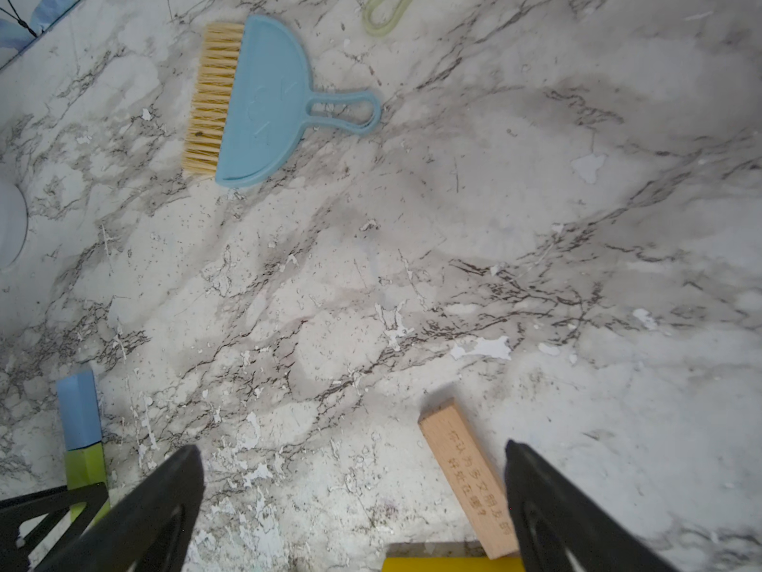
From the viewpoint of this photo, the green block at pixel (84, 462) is 28.0 cm away.
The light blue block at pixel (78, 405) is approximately 3.3 cm in width.
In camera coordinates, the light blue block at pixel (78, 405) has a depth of 28.5 cm.
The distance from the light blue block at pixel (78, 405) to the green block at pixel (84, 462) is 4.6 cm.
